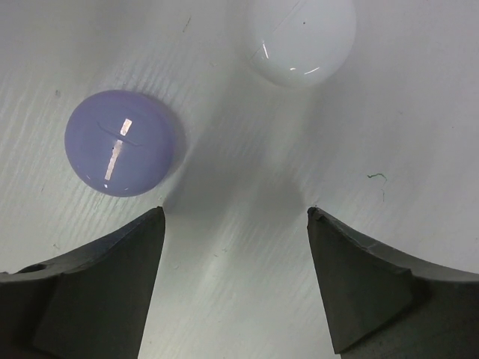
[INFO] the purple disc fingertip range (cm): 7
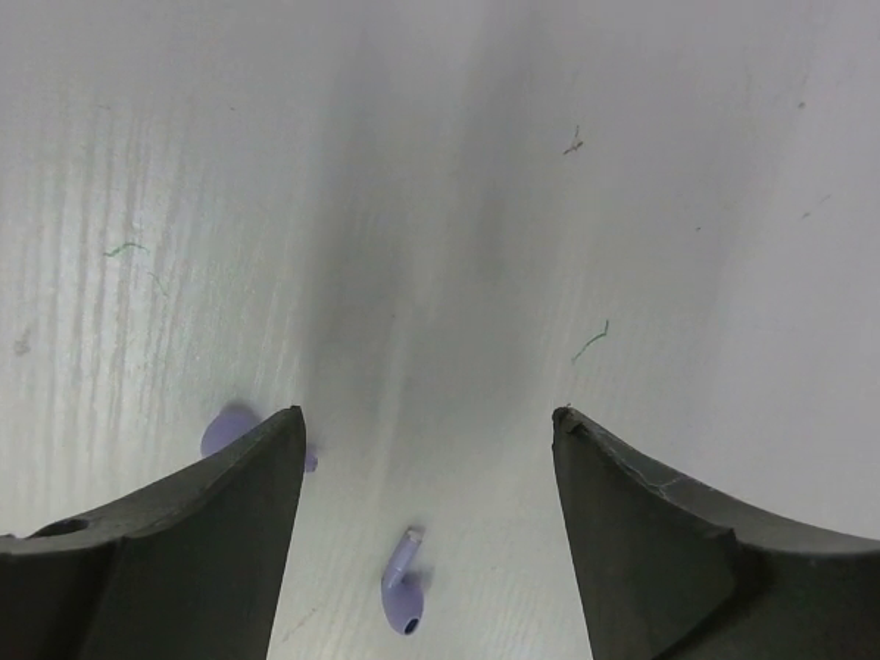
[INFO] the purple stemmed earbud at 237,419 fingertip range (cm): 6
